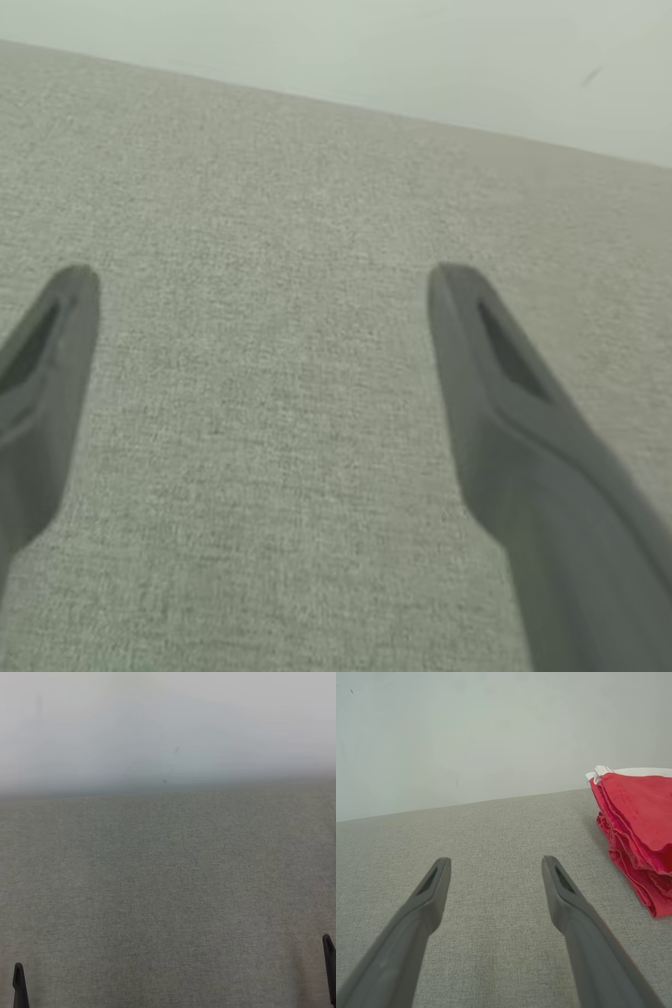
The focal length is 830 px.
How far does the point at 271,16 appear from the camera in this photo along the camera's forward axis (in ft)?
1.98

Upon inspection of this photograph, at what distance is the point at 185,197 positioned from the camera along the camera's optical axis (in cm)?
32.1

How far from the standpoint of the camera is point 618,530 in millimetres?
73

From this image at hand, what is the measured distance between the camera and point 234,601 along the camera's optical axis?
20.0cm

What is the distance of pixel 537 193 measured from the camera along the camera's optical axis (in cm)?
40.2

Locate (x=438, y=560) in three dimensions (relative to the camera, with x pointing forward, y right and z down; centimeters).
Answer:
(22.1, 2.6, 5.8)

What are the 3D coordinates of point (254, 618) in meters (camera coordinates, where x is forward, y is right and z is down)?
(0.199, -0.019, 0.067)

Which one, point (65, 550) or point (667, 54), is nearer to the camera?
point (65, 550)

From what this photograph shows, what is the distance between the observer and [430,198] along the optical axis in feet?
1.21

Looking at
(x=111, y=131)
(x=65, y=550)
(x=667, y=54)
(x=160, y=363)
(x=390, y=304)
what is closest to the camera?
(x=65, y=550)

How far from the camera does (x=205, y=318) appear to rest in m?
0.27

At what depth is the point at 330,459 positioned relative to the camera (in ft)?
0.78

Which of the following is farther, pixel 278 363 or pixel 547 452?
pixel 278 363

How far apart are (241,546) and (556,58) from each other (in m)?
0.54

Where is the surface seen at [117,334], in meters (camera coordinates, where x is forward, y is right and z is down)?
(0.252, -0.067, 0.000)

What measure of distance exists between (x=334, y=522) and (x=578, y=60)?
1.724 ft

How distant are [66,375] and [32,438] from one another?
10mm

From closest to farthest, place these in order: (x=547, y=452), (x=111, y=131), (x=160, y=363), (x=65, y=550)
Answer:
(x=547, y=452), (x=65, y=550), (x=160, y=363), (x=111, y=131)

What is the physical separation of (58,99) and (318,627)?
28.4cm

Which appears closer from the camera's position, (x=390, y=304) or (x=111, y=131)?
(x=390, y=304)

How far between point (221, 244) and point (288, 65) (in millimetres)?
370

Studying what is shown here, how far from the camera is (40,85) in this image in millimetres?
389
